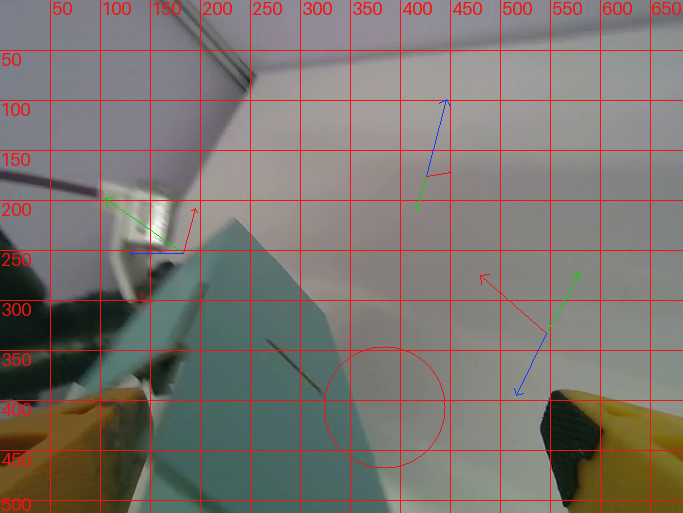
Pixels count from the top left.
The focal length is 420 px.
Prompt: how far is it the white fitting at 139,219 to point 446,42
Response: 47 cm

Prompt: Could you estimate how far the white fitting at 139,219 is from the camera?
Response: 26 cm

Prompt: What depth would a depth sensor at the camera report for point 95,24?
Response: 62 cm

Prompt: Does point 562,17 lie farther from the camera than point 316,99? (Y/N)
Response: N

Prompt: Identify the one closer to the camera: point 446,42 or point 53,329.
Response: Point 53,329

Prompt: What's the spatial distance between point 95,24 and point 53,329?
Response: 55 cm

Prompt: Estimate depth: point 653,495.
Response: 6 cm

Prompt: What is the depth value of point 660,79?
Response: 38 cm

